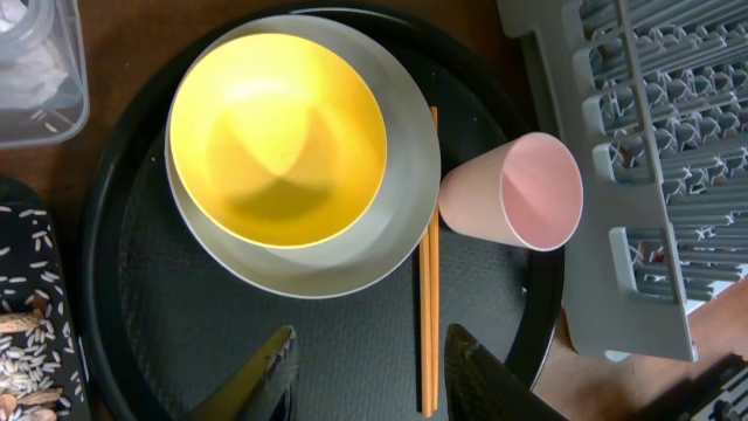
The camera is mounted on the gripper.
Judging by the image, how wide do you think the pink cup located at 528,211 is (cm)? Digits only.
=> 9.6
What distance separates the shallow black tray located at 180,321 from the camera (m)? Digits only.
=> 0.230
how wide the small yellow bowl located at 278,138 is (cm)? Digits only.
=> 12.1
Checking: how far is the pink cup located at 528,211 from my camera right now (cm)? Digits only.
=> 28.2
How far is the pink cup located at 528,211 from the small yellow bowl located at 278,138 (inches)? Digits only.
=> 7.4
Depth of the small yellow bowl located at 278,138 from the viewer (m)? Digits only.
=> 0.258
